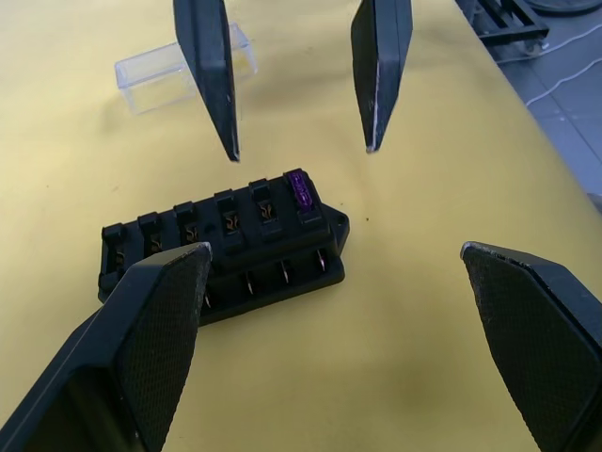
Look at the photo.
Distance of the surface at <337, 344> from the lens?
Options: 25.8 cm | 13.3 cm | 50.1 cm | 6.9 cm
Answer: 13.3 cm
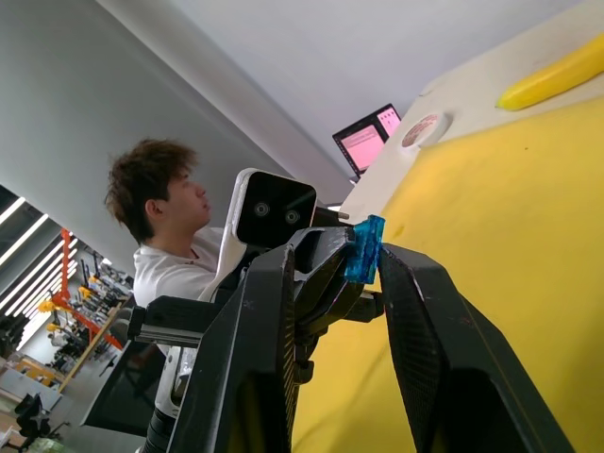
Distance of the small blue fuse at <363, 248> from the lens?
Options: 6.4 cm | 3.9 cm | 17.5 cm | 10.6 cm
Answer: 10.6 cm
